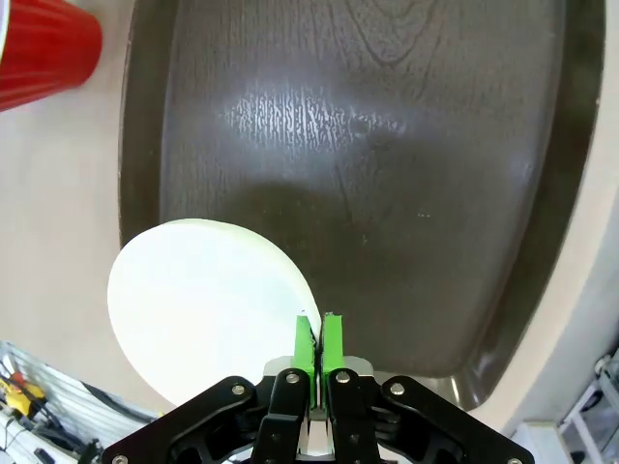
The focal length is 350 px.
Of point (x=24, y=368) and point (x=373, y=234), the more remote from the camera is point (x=24, y=368).
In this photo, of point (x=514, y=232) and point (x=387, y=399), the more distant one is point (x=514, y=232).
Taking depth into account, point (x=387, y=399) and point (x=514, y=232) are 0.169m apart.
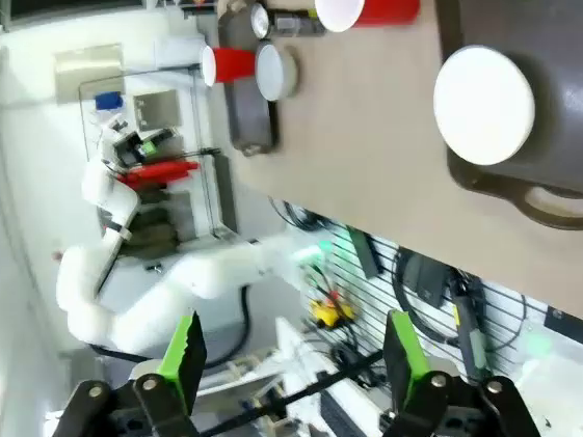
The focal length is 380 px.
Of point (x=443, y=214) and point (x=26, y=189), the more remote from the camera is point (x=26, y=189).
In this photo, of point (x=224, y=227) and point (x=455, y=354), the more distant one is point (x=224, y=227).
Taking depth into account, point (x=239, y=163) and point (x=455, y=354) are 0.798m apart.
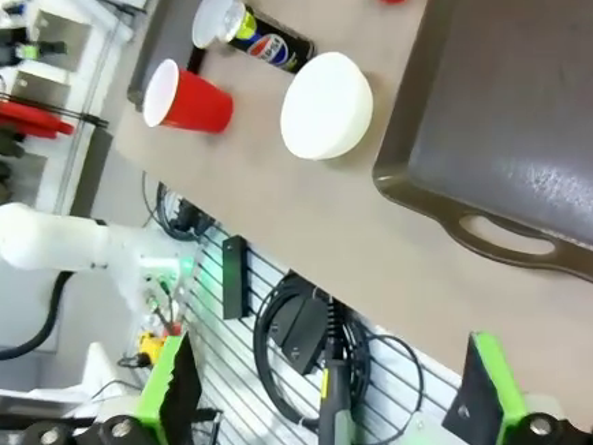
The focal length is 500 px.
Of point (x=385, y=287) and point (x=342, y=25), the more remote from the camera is point (x=342, y=25).
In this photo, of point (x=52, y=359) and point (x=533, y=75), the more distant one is point (x=52, y=359).
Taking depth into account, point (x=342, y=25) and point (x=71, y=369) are 4.021m apart.
